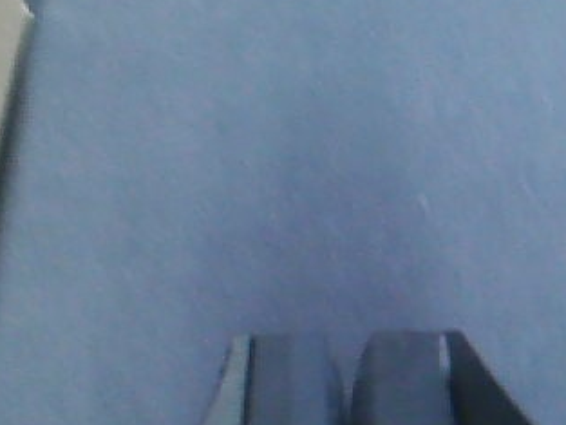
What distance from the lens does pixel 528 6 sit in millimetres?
439

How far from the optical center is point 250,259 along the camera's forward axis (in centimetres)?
38.5

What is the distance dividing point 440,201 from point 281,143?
0.258 feet

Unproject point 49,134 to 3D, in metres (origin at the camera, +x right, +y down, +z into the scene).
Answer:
(-0.109, -0.037, 0.425)

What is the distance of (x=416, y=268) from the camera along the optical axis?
375mm

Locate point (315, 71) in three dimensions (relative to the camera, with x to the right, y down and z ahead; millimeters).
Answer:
(16, -69, 434)

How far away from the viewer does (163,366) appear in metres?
0.363

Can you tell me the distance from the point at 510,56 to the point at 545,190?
0.253 feet

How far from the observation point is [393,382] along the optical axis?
0.099 metres

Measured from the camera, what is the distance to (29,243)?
1.295 feet

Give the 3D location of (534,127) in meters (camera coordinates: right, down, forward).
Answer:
(0.115, -0.039, 0.402)

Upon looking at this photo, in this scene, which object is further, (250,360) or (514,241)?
(514,241)

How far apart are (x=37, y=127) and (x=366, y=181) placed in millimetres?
157

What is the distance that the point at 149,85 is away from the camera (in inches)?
17.12

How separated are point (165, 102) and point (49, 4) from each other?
90mm

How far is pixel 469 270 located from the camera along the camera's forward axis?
14.62 inches

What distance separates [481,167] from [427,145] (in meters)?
0.027

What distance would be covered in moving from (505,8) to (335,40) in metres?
0.088

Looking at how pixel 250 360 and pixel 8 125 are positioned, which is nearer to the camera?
pixel 250 360

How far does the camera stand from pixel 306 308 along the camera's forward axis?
37.1cm
